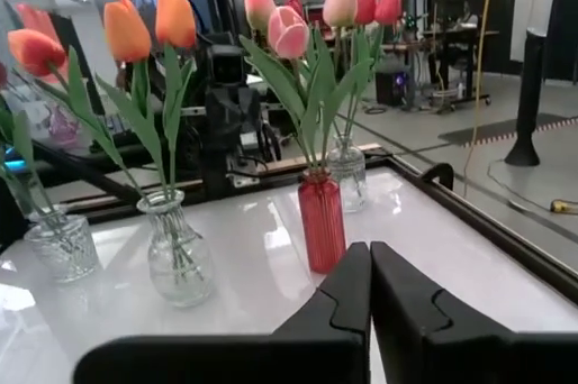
(1) Align with the red vase at x=321, y=222: left or right?
Solution: left
(2) What advance is still needed to bring the fingertips level with the red vase at x=321, y=222?
Solution: 30.8 centimeters
